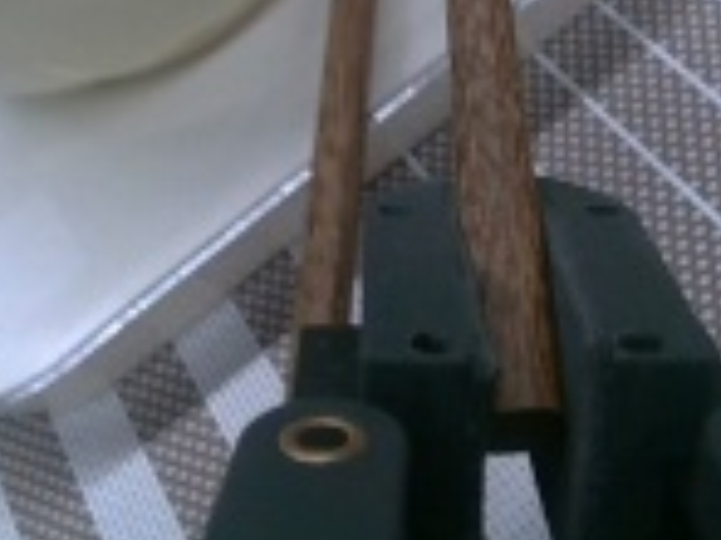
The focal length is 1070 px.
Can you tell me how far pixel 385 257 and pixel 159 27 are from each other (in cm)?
9.1

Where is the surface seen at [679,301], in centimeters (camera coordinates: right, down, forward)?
(2.5, 0.2, 8.4)

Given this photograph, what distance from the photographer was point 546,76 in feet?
0.53

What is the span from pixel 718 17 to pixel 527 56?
0.03 metres

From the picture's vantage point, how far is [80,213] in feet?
0.60

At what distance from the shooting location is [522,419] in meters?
0.09

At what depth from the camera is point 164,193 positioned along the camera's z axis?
176 millimetres

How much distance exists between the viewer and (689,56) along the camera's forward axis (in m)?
0.15

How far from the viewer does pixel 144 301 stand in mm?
146

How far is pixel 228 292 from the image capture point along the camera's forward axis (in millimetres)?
163

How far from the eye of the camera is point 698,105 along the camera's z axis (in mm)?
149

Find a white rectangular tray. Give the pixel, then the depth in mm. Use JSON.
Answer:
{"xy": [76, 287], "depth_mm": 175}

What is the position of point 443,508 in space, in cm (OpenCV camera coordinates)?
(0.6, 1.8, 8.0)
